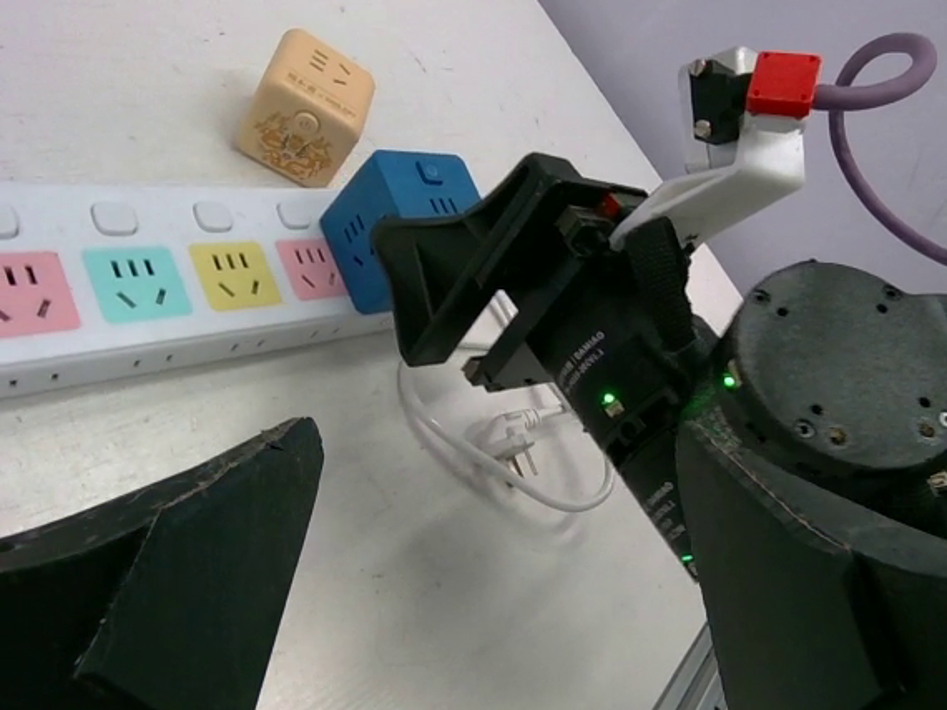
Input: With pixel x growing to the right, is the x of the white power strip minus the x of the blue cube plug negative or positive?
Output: negative
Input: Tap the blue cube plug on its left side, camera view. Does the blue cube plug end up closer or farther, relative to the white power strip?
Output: farther
